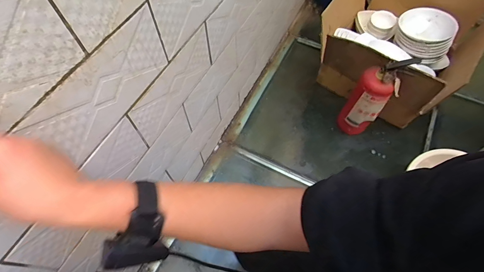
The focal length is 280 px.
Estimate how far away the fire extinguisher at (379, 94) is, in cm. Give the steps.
Endpoints: (409, 58), (350, 135)
Actual size ≈ 32.7 cm
Size in pixels = √((409 − 350)² + (135 − 58)²) = 97 px
Depth = focal length × actual size ÷ size in pixels = 280 × 32.7 ÷ 97 = 94.4 cm
